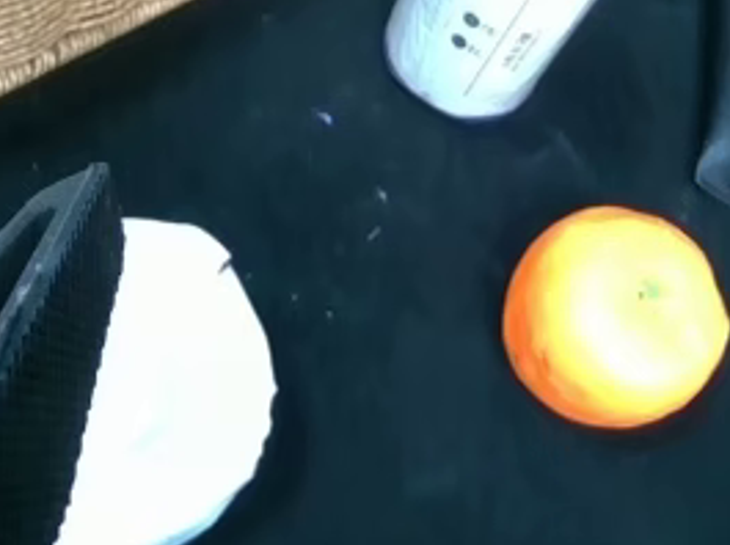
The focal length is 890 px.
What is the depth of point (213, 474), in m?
0.254
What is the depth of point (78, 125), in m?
0.314
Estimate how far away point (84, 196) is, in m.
0.112
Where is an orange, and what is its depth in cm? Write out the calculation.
Pixel: (618, 320)
Opposite edges: (517, 270), (714, 368)
Apparent size = √((714 - 517)² + (368 - 270)²) = 220 px
Actual size ≈ 7.1 cm
Distance = focal length × actual size / apparent size = 890 × 7.1 / 220 = 28.7 cm
